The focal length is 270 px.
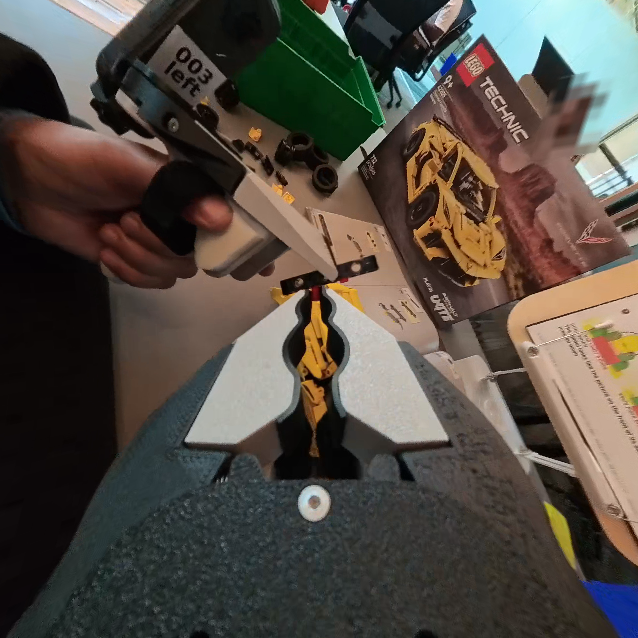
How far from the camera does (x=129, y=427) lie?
19.4 centimetres

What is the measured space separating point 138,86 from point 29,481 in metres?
0.209

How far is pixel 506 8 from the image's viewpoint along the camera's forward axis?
10.958 ft

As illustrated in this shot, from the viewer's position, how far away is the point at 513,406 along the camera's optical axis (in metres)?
1.847

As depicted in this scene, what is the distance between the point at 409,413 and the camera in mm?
71

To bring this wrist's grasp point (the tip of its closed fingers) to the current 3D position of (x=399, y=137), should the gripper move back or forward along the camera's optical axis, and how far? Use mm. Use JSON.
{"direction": "forward", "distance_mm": 350}

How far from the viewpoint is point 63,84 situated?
0.873 feet

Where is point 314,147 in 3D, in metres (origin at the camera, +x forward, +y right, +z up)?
(0.468, -0.008, 0.300)

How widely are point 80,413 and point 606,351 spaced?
543 millimetres

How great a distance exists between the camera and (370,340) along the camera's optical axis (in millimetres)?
96

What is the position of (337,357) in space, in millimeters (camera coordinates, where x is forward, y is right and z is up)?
(105, 7, -15)

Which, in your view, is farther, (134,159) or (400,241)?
(400,241)

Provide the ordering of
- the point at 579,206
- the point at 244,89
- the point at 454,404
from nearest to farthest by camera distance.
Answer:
the point at 454,404 → the point at 579,206 → the point at 244,89

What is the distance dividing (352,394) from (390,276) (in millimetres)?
430

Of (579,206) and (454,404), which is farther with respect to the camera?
(579,206)

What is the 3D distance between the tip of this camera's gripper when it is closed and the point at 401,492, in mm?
113

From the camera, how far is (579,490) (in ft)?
6.126

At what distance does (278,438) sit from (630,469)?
1.541 ft

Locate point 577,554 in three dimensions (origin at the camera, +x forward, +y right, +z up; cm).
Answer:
(161.1, 155.7, -141.9)

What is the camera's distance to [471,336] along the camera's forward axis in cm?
58.9

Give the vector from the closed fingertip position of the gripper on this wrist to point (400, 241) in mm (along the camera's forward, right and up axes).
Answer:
(383, 165, 141)

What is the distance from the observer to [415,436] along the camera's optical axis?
0.065 metres

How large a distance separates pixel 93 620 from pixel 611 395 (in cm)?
49.3

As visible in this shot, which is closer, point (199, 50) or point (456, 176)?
point (199, 50)

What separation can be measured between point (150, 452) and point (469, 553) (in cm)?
6.7

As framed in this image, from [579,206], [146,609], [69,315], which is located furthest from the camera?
[579,206]

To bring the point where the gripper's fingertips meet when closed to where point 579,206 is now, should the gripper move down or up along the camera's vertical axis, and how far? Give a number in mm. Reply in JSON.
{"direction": "up", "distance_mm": 136}
